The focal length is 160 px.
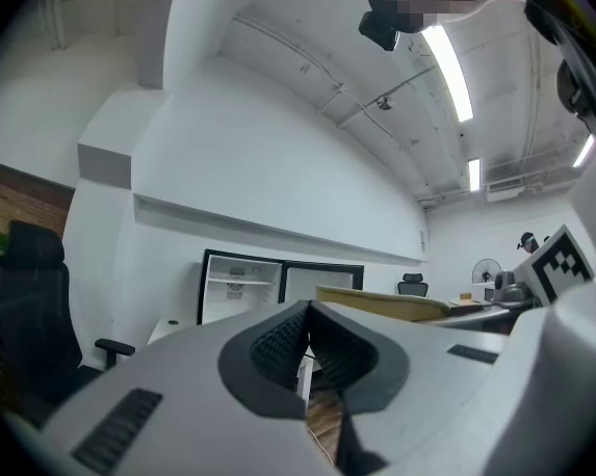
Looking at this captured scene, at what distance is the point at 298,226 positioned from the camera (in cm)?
128.2

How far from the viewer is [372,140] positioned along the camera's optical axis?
1959 millimetres

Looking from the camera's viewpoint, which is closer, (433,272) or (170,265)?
(170,265)

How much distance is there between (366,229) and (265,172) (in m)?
1.38

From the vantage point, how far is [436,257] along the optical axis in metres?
3.37

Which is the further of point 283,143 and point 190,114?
point 283,143

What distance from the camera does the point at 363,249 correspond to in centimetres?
189.5

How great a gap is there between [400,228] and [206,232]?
288.5 cm

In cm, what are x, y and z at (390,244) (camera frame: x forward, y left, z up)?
(220.1, -142.0, -12.0)

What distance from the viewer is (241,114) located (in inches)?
41.58

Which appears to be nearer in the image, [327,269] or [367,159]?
[327,269]

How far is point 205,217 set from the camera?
1037 millimetres

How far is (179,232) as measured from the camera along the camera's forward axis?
93.0 cm

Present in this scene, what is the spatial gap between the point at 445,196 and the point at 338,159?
131.31 inches

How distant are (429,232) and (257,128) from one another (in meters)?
4.81

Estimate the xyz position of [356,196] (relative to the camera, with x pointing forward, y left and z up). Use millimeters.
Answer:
(1800, -712, 498)

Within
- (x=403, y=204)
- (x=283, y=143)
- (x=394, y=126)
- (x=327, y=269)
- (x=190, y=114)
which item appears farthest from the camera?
(x=403, y=204)

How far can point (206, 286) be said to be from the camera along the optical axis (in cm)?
64.7

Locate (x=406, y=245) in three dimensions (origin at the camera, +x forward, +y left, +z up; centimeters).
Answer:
(256.7, -200.4, -17.1)

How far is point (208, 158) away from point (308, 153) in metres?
0.93

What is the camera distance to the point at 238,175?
1.03m

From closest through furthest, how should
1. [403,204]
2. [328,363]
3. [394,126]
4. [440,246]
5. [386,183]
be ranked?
[328,363] → [394,126] → [386,183] → [403,204] → [440,246]

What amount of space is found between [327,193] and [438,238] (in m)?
3.98
